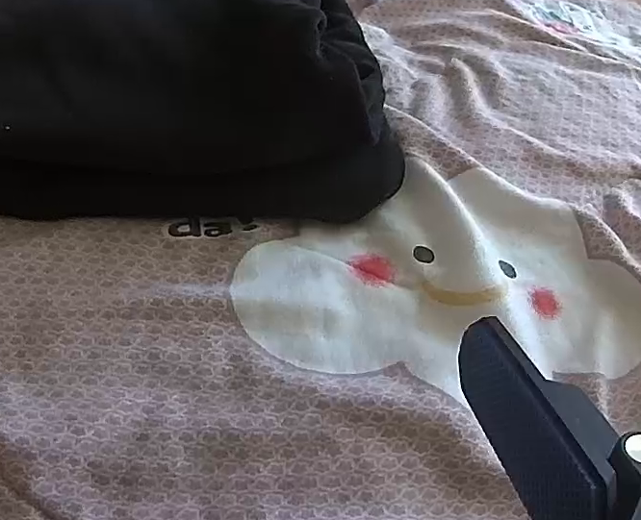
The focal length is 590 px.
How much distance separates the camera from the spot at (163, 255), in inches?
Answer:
about 8in
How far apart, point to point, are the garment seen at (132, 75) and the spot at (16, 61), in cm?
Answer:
about 5cm
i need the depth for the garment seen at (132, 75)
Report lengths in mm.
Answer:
about 189mm
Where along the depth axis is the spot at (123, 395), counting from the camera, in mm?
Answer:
about 162mm
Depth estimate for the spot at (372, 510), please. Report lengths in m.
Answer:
about 0.15m
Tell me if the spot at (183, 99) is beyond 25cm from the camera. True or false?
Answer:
false
